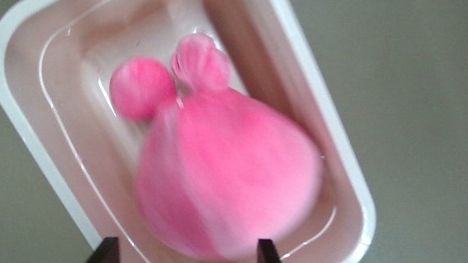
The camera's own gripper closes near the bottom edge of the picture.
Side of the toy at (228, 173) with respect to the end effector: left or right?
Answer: Right.
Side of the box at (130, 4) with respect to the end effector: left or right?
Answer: Left.
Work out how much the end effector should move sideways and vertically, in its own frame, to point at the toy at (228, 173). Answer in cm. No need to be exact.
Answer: Right 3 cm and up 2 cm.
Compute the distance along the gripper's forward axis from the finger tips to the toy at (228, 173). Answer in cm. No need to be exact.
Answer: Approximately 9 cm.
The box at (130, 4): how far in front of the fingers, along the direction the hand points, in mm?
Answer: Approximately 190 mm.
